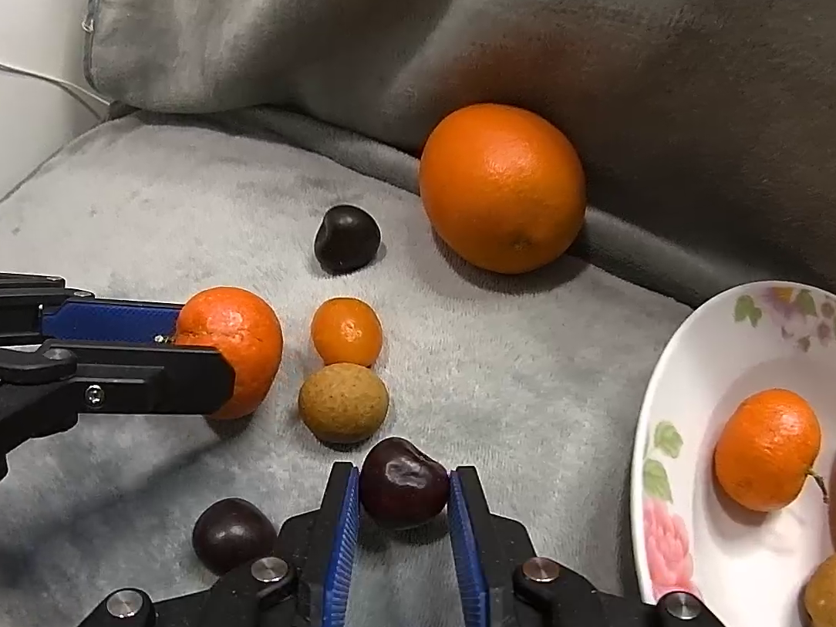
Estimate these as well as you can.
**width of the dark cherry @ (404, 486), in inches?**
approx. 1.0 inches

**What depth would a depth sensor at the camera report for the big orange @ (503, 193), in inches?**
approx. 5.9 inches

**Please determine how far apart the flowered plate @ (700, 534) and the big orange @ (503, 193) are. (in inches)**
approx. 4.9 inches

